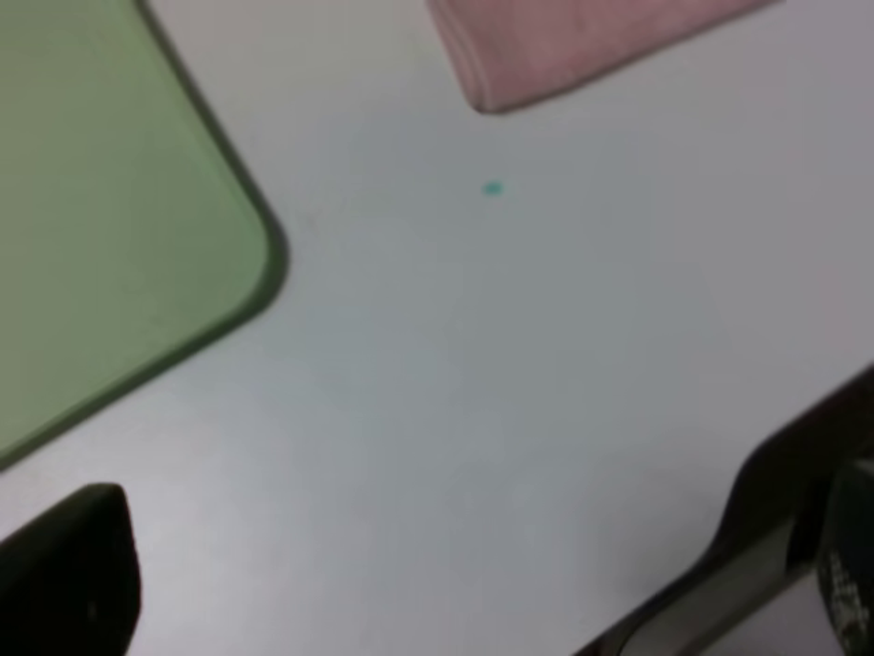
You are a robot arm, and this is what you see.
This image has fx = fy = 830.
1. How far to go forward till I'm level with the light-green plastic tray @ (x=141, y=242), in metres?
The light-green plastic tray @ (x=141, y=242): 0.269 m.
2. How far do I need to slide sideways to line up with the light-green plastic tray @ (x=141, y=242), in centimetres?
14.1 cm to the left to line up with the light-green plastic tray @ (x=141, y=242).
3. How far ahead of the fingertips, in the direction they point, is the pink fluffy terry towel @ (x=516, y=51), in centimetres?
Around 30.9 cm forward.
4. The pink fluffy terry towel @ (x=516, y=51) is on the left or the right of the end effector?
right
